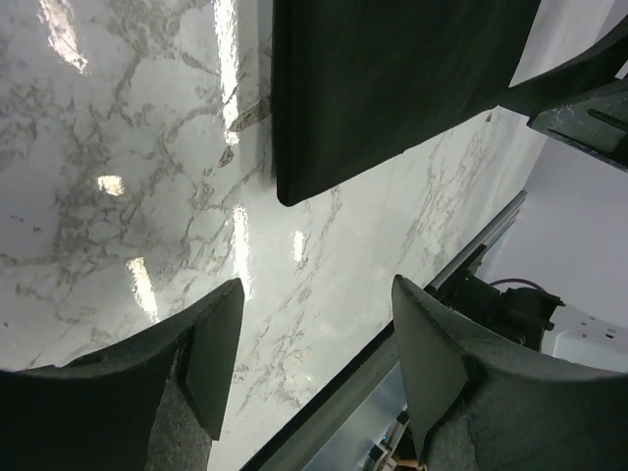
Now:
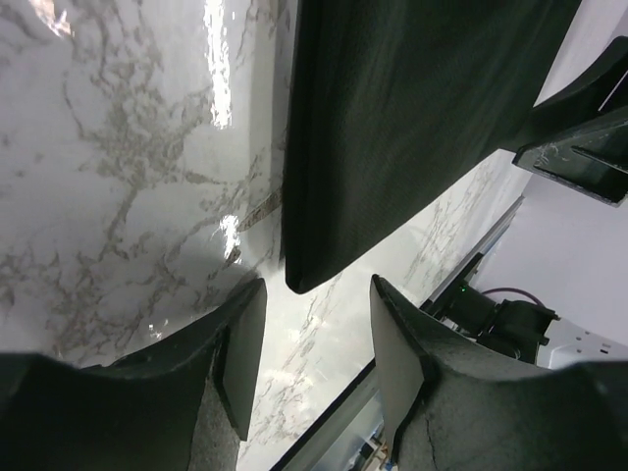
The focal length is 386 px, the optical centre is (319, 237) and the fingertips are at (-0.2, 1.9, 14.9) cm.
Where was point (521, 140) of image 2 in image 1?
[522, 104]
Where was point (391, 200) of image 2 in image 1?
[373, 123]
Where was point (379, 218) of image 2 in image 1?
[363, 140]
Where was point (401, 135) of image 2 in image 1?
[380, 60]
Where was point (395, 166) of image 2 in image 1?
[375, 90]
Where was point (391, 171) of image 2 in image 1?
[371, 94]
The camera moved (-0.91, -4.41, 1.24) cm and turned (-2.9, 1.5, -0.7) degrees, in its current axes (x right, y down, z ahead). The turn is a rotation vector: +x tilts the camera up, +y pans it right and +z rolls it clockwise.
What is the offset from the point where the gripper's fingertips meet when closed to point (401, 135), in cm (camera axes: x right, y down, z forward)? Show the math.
Match in image 1: (380, 60)
Lens distortion: small
Without the rotation = (380, 60) rotated by (2.9, -1.5, 0.7) degrees = (373, 37)
Disparity in y = 37 - 135 = -98 px
Pixels from centre = 37 - 237 = -200 px
Depth = (focal length * move down - pixels from centre * move ahead) / disparity = (386 * (-4.41) - (-200) * 1.24) / (-98) = (-1702.26 - (-248)) / (-98) = -1454.26 / (-98) = 14.8 cm
Right of the camera = (x - centre x) * depth / focal length = (401 - 319) * 14.8 / 386 = 3.1 cm
Down from the camera = (y - centre y) * depth / focal length = (135 - 237) * 14.8 / 386 = -3.9 cm
Offset = (right, down, depth) - fingertips = (3.1, -3.9, 14.8) - (-0.2, 1.9, 14.9) = (3.3, -5.8, -0.1) cm
Is that point where the fingertips would close? no
